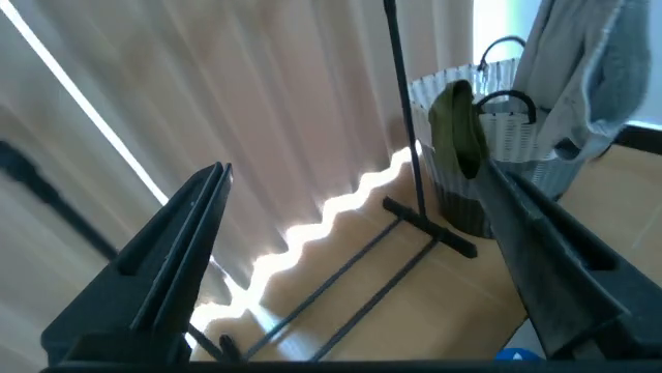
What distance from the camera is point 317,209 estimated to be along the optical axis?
4.058 feet

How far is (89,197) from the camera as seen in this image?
775 millimetres

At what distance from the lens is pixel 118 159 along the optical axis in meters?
0.773

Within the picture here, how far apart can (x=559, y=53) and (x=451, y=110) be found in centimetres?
22.9

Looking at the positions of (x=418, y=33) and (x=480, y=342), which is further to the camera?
(x=418, y=33)

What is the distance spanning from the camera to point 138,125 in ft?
2.542

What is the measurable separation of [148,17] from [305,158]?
57.6 cm

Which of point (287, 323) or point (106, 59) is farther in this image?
point (287, 323)

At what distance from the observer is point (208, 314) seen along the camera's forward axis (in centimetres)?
110.5

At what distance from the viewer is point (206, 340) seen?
0.760 metres

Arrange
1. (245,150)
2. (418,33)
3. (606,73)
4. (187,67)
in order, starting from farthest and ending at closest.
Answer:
(418,33), (245,150), (187,67), (606,73)

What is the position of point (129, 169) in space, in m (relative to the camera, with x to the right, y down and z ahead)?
(-0.465, -0.036, 0.798)

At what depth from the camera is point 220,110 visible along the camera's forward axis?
879mm

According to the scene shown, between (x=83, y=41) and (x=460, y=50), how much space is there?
1308 millimetres

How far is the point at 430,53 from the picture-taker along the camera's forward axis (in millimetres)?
1285

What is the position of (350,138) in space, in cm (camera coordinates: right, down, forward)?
(8.8, -16.6, 120.3)

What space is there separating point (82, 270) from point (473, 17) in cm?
158.6

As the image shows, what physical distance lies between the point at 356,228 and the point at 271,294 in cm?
38.0

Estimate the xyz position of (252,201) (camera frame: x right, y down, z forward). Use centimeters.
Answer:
(-22.5, 5.2, 104.5)

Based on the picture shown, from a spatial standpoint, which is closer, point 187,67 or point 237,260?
point 187,67

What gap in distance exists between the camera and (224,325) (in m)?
1.087

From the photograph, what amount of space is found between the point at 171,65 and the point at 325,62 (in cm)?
44.4

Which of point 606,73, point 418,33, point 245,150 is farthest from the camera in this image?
point 418,33
